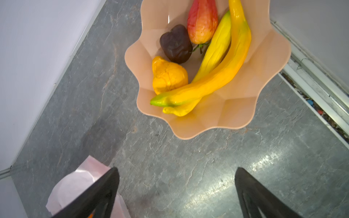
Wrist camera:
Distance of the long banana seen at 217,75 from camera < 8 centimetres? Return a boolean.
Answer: False
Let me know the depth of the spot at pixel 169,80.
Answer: 20.8 centimetres
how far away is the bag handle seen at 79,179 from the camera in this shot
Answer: 24.1 centimetres
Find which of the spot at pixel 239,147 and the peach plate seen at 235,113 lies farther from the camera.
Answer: The spot at pixel 239,147
